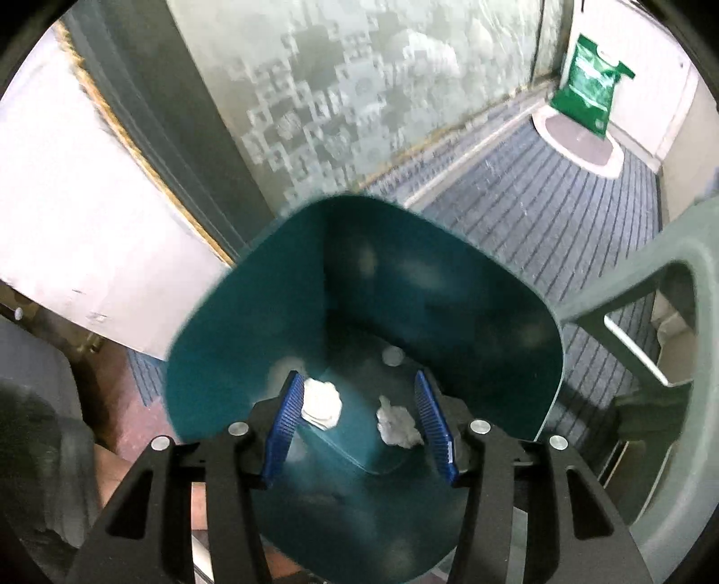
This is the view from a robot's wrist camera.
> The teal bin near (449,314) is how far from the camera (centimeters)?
Maybe 24 centimeters.
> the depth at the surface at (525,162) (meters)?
Looks like 0.58 meters.
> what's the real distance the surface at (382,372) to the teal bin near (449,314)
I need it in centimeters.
Around 20 centimeters.
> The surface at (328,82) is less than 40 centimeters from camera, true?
yes
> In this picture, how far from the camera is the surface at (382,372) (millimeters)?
410 millimeters from the camera.
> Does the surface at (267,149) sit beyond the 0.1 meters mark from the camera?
yes
